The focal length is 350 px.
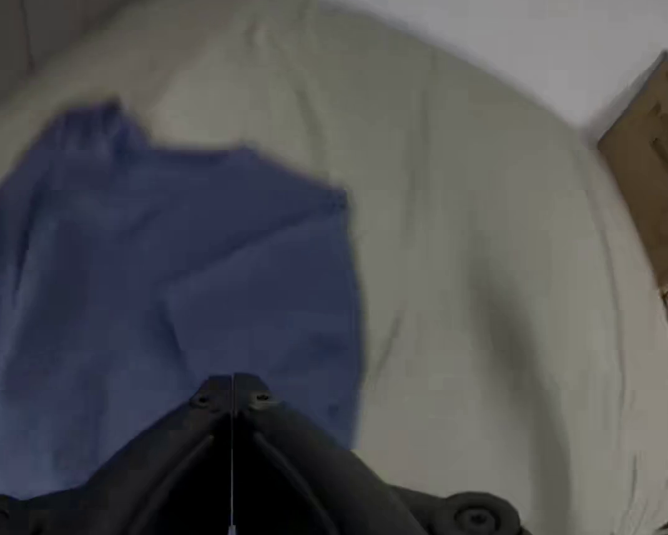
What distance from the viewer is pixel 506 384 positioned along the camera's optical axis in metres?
0.35

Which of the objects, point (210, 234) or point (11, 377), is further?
point (210, 234)

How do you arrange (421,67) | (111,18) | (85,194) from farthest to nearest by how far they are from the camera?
1. (421,67)
2. (111,18)
3. (85,194)

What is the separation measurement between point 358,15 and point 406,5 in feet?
0.93

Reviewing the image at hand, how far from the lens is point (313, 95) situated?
427mm

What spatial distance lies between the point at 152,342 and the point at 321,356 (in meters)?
0.13

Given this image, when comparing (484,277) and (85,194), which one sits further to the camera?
(484,277)

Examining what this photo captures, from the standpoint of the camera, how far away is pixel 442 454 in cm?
28.8

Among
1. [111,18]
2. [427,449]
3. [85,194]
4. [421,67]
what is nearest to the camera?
[85,194]

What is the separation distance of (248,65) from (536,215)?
491mm

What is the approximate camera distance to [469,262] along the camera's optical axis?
15.76 inches

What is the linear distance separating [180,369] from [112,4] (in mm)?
568

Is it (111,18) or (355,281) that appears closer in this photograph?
(355,281)

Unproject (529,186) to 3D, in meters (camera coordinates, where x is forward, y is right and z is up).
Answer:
(0.565, 0.348, 0.126)

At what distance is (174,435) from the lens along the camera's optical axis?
0.237 ft

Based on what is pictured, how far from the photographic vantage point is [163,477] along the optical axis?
0.195 feet

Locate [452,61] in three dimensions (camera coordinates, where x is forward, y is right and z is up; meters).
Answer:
(0.712, 0.300, 0.449)

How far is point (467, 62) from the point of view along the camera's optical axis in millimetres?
760

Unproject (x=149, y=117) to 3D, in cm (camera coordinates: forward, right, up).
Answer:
(30.8, -18.4, 15.6)

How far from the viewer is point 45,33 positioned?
29.6cm

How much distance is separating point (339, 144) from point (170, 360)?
0.976 ft

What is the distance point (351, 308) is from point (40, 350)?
246 millimetres

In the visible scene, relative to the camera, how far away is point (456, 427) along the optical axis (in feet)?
1.00
